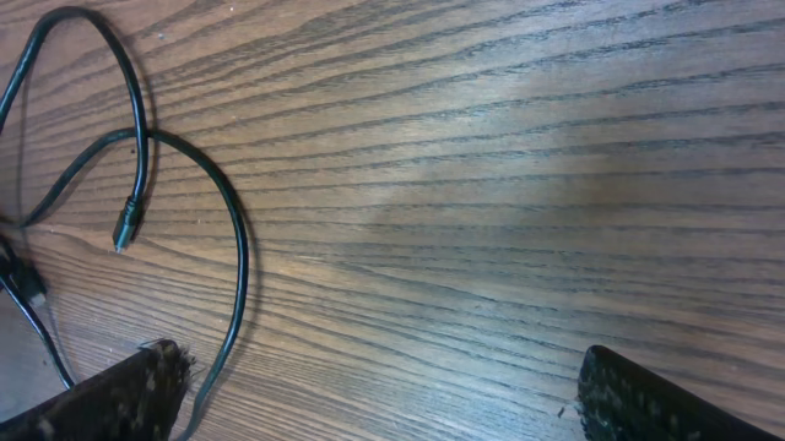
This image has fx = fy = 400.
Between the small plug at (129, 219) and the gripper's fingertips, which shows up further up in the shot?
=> the small plug at (129, 219)
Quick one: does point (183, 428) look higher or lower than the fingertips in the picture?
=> lower
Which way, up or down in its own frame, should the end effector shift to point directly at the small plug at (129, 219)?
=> down
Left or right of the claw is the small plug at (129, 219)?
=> left
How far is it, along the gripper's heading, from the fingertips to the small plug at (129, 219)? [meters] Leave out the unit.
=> 0.128
